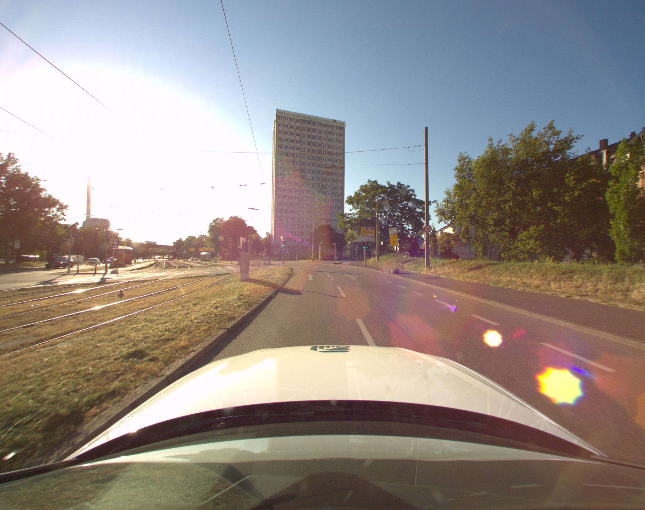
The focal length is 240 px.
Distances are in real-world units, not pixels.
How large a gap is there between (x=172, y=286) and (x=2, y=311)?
554 cm

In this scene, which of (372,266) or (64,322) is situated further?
(372,266)

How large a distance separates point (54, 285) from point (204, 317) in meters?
13.0

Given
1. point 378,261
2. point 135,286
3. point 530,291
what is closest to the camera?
point 530,291

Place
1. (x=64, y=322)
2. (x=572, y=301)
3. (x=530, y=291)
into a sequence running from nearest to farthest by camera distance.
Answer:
(x=64, y=322), (x=572, y=301), (x=530, y=291)

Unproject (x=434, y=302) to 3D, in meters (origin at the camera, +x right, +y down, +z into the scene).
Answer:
(3.41, 1.54, 7.63)

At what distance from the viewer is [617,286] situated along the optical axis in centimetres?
729

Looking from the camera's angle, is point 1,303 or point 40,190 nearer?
point 1,303

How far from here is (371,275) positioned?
17.8 m

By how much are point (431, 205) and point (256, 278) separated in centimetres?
4705

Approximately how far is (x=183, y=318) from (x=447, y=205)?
1069 inches

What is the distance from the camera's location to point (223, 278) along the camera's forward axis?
16446 millimetres

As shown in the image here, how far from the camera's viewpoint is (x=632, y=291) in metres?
6.72

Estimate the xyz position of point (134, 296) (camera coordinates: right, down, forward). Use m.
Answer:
(-7.14, 1.58, 8.98)

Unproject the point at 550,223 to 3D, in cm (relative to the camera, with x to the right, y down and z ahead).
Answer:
(1548, -206, 1671)

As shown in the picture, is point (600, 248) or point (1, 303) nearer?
point (1, 303)

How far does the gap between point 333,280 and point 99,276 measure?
17.1 m

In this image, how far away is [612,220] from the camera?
35.9ft

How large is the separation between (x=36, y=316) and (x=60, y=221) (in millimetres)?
57541

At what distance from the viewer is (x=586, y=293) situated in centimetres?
758

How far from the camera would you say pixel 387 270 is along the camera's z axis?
21102mm

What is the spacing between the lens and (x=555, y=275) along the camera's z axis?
955cm

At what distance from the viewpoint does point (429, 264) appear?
772 inches
